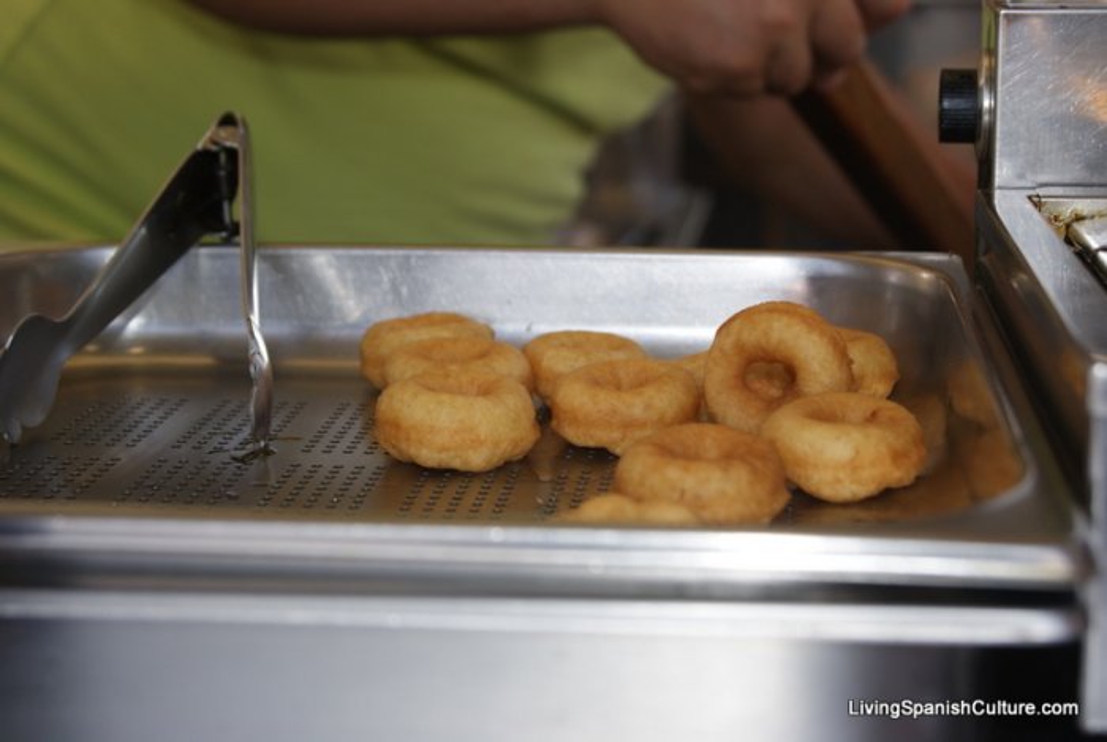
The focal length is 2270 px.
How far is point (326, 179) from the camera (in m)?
1.326
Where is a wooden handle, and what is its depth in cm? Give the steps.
Pixel: (894, 162)
Edge pixels: (831, 89), (971, 263)
Span in the image = √((971 − 831)² + (263 − 89)²) = 223 px
Real span ≈ 10.7 cm
Depth = focal length × real span / span in the image = 2270 × 10.7 / 223 = 108.9 cm
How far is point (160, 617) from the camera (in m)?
0.701
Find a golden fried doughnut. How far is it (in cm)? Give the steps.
Pixel: (707, 473)
Edge pixels: (620, 459), (786, 488)
Span in the image = √((786 − 620)² + (488 − 459)²) = 169 px
Real span ≈ 5.8 cm
Depth = focal length × real span / span in the image = 2270 × 5.8 / 169 = 77.9 cm
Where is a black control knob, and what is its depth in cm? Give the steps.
Pixel: (957, 106)
Edge pixels: (957, 141), (959, 70)
Span in the image = √((959 − 957)² + (141 − 70)²) = 71 px
Real span ≈ 2.9 cm
Depth = focal length × real span / span in the image = 2270 × 2.9 / 71 = 92.7 cm
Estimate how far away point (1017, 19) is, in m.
0.901
